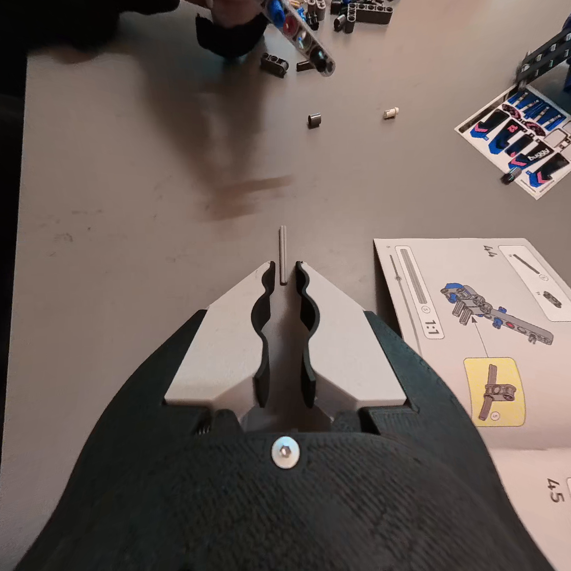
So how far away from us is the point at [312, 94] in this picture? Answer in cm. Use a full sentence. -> Relative to the camera, the point at [312, 94] sits at a depth of 19 centimetres.
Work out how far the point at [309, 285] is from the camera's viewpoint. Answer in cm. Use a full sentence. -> The camera is separated from the point at [309, 285] by 11 centimetres.
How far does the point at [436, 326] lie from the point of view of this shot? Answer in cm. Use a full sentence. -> Relative to the camera, the point at [436, 326] sits at a depth of 13 centimetres.
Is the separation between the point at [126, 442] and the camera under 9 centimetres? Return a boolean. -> True
